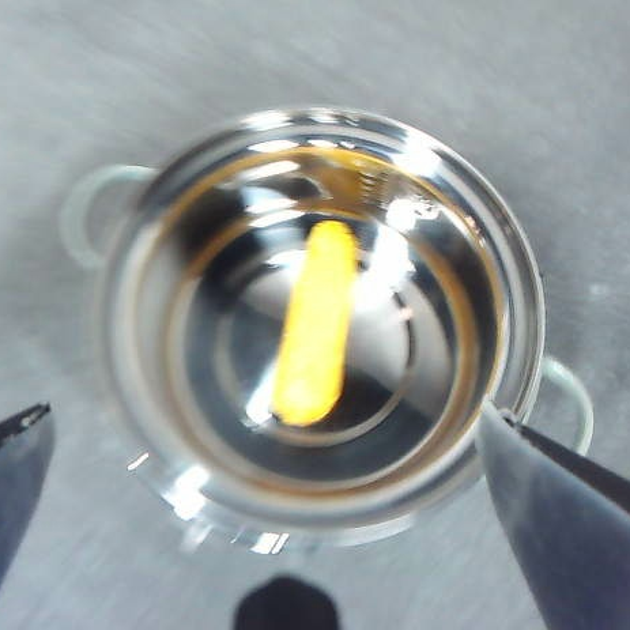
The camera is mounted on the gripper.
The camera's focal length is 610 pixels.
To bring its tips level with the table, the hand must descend 31.2 cm.
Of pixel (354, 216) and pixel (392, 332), pixel (354, 216) is higher.
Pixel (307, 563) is 0.0 cm above the table.
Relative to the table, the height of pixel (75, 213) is 0.0 cm.
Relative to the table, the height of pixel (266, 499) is 12.8 cm.
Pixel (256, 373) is 3.2 cm above the table.
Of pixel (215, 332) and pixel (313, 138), pixel (313, 138) is higher.
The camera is 44.7 cm above the table.
